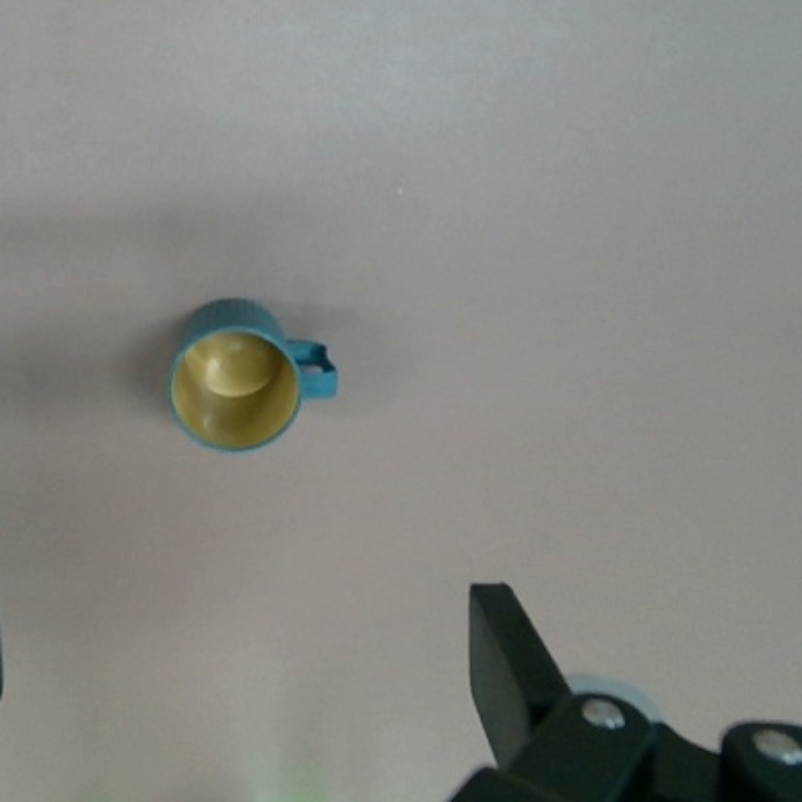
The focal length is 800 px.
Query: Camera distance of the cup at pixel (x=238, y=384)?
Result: Roughly 56.0 cm from the viewpoint.
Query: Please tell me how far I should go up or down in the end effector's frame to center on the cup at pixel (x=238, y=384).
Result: Move 3.8 cm down.
